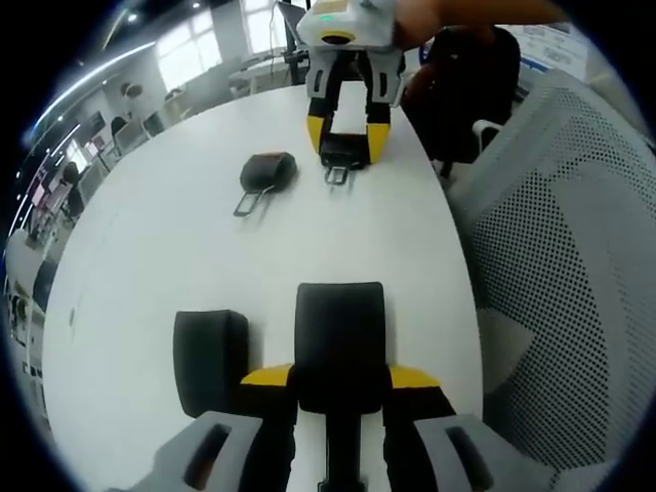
> Pixel column 365, row 268 — depth? Measure in millimeters.
155 millimetres
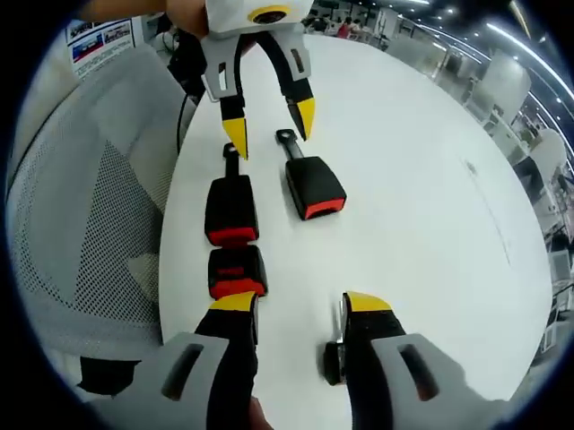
> Pixel column 286, row 289 — depth? Measure in millimeters.
168 millimetres
